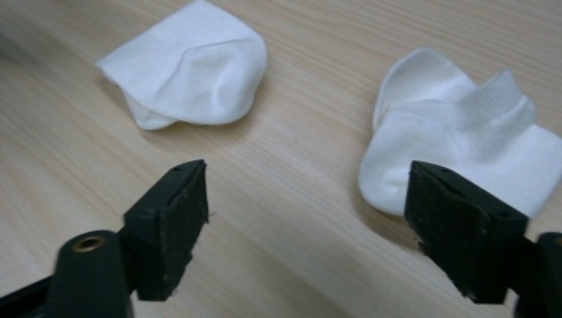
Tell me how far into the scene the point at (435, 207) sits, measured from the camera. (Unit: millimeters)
79 mm
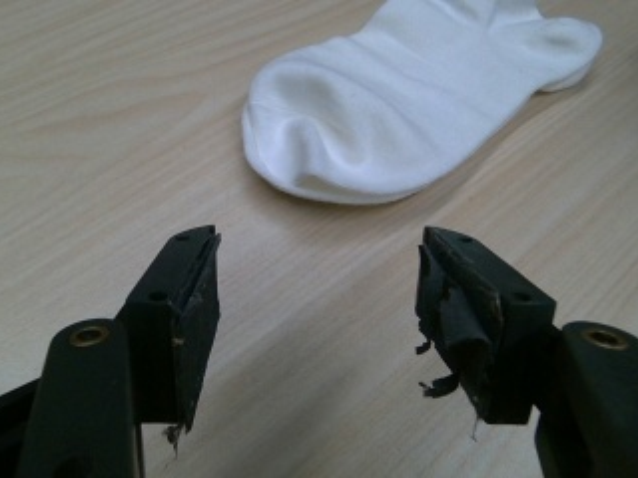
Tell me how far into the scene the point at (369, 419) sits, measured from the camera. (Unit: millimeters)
122 mm
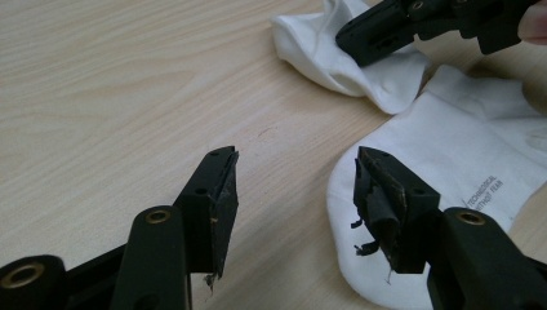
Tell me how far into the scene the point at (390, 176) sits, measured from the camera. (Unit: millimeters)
80 mm
